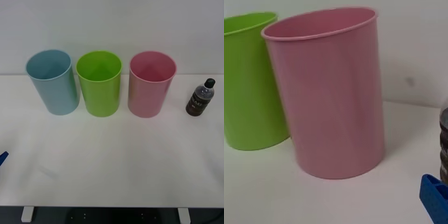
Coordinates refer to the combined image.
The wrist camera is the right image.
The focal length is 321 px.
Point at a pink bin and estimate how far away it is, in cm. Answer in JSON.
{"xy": [329, 91], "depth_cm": 41.8}
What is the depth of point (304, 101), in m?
0.435
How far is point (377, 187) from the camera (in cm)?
44.9
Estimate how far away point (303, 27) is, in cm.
52.0
